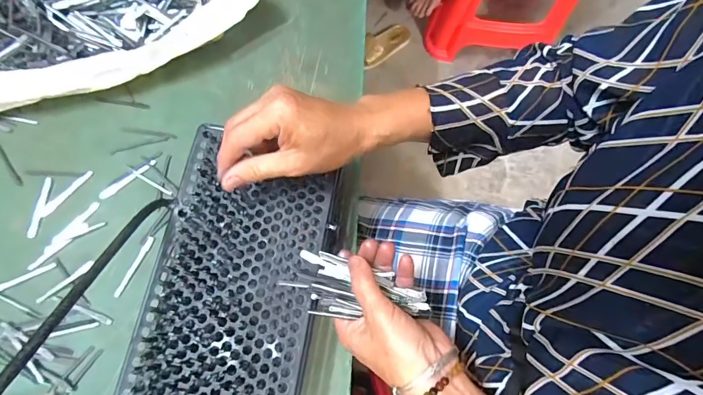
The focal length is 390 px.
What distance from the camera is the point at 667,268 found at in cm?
20.5

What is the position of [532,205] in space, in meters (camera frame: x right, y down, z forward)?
(0.200, 0.009, 0.432)

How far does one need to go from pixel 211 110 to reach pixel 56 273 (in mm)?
241

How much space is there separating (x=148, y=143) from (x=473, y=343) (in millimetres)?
414

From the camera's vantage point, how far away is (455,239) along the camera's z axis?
457 mm

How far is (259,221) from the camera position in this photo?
1.190 feet

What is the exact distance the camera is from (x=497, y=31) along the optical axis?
3.670 ft

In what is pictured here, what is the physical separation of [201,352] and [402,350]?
0.167 metres

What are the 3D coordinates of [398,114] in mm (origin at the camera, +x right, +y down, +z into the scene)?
(38, -67, 316)

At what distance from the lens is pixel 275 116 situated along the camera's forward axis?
0.283m

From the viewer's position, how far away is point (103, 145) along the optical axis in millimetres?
460

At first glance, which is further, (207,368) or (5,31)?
(5,31)

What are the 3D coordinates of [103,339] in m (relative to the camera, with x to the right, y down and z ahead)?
(-0.249, 0.143, 0.393)

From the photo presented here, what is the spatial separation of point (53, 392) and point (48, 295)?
3.70 inches

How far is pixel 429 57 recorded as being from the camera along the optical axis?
123.3cm

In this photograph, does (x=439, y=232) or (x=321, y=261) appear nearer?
(x=321, y=261)

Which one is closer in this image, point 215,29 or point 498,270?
point 498,270

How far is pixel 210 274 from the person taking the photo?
1.128 ft

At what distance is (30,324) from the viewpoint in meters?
0.392

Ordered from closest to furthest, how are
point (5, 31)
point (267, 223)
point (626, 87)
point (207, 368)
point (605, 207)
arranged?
point (605, 207) → point (626, 87) → point (207, 368) → point (267, 223) → point (5, 31)

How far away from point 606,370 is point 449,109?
0.209 meters

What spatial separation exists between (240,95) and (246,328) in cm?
28.8

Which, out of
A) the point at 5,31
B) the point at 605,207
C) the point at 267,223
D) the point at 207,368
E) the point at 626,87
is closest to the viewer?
the point at 605,207
